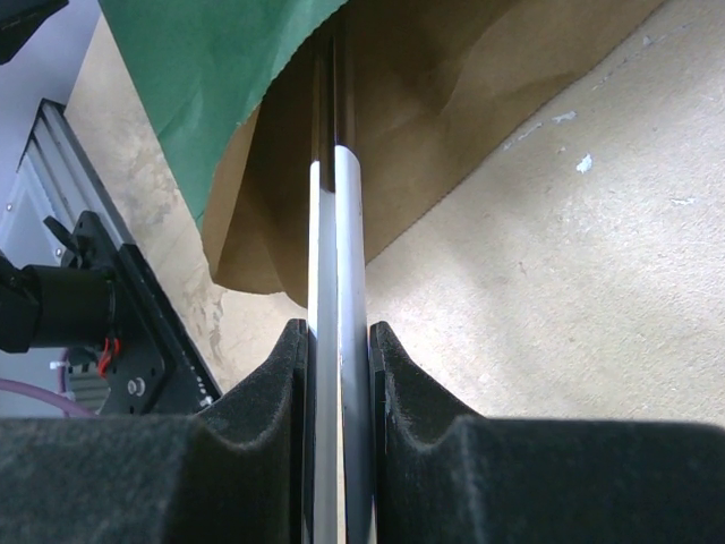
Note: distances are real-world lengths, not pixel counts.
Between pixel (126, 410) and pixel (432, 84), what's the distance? 313 mm.
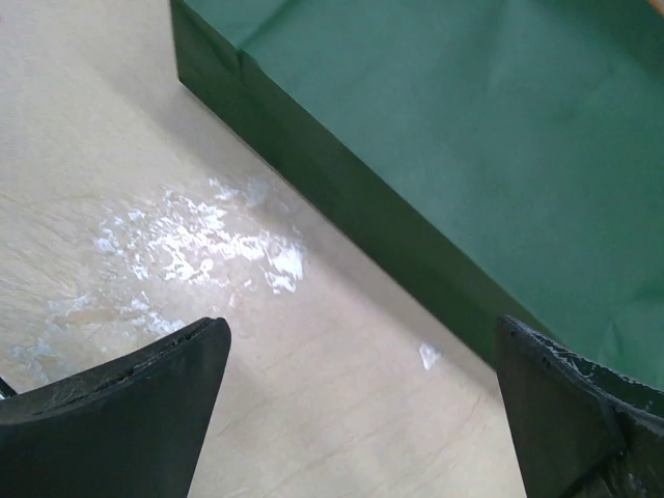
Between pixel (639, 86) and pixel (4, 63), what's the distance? 367 mm.
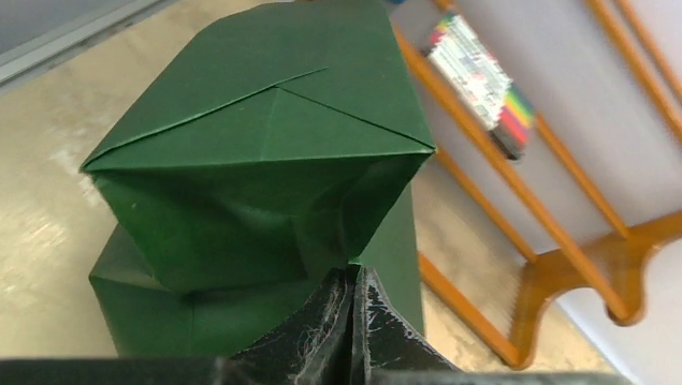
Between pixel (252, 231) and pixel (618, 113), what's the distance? 492 mm.
